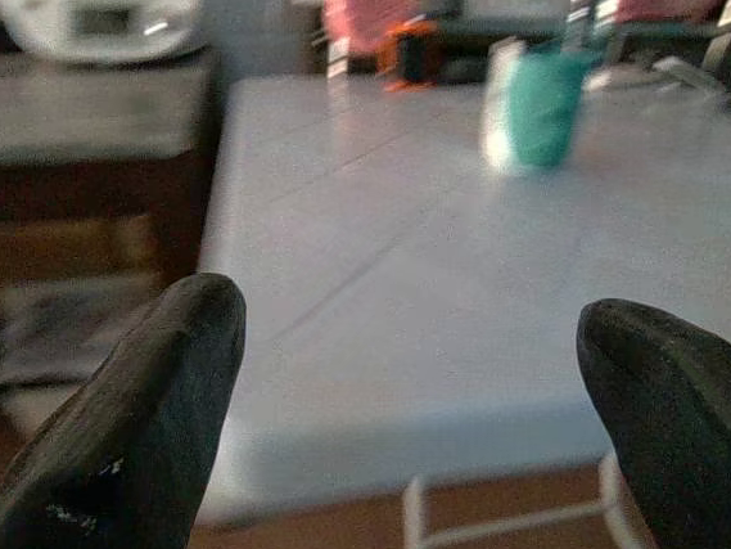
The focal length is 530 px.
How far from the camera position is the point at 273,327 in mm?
245

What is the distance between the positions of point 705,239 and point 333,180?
0.27m

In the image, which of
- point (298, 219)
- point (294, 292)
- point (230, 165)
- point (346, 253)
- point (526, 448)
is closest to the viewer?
point (526, 448)

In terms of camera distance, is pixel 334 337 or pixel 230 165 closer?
pixel 334 337

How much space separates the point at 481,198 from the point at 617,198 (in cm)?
10.9

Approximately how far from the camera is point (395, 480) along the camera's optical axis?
0.679ft

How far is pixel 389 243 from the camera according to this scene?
1.059 ft

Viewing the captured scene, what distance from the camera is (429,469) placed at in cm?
20.8

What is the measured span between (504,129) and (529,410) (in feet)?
0.96

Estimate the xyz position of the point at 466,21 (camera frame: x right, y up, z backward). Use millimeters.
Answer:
(163, 406, -832)

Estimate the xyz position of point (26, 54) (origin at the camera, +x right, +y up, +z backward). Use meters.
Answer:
(-0.562, 0.364, -0.879)

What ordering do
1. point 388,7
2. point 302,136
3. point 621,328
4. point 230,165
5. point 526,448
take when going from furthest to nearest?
point 388,7 > point 302,136 > point 230,165 > point 526,448 > point 621,328

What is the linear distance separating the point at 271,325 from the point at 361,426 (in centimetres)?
7.3

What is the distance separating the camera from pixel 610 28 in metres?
0.89

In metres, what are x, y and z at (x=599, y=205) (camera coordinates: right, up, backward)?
(0.176, 0.052, -0.387)

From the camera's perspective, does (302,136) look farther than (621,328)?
Yes

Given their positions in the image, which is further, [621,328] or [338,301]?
[338,301]

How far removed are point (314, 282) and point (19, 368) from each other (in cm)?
83.1

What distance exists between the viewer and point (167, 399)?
0.07 m

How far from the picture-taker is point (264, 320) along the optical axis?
24.8 centimetres

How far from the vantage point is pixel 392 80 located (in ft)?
2.45

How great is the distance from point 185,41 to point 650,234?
2.448ft

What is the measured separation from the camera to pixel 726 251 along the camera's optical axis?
1.078ft
